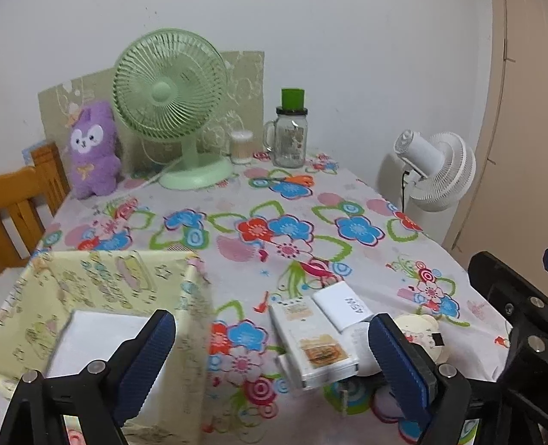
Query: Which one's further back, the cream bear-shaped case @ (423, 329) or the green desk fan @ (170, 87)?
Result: green desk fan
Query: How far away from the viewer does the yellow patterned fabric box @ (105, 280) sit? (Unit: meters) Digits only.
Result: 0.219
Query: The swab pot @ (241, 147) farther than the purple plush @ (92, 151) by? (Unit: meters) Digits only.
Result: 0.153
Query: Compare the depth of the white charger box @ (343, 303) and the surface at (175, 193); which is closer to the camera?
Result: white charger box @ (343, 303)
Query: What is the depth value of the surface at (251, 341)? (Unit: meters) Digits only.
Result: 0.247
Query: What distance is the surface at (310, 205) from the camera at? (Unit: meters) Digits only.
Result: 0.468
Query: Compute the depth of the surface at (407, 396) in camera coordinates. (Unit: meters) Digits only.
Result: 0.064
